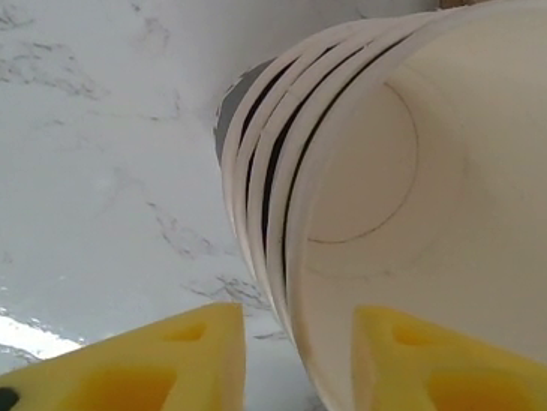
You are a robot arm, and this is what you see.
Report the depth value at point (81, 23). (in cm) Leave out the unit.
23.6

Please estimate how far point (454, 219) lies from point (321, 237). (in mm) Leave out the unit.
47

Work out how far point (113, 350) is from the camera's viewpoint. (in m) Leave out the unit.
0.077

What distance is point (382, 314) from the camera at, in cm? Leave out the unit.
8.7

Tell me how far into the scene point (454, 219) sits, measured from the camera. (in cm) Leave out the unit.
17.6

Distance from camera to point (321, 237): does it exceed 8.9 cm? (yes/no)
Yes.

